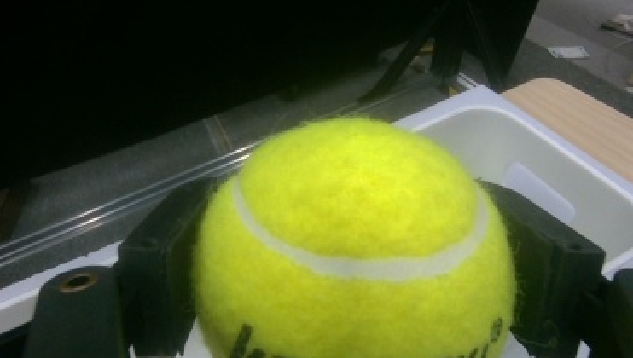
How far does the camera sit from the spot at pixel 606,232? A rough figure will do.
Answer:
about 163 millimeters
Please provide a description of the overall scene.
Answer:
A bright yellow-green tennis ball is held between two black gripper fingers above a white container. A light wooden surface is visible to the right, and a grey floor and a large dark area appear in the background.
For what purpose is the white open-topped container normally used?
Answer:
It is normally used for holding or storing items.
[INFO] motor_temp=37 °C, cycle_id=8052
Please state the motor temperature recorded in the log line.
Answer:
The recorded motor temperature is 37 °C.
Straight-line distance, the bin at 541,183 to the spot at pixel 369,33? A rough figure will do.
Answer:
about 1117 millimeters
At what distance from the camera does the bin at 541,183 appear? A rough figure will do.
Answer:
about 191 millimeters
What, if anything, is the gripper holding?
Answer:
A yellow-green tennis ball.
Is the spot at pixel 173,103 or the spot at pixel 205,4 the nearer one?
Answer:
the spot at pixel 205,4
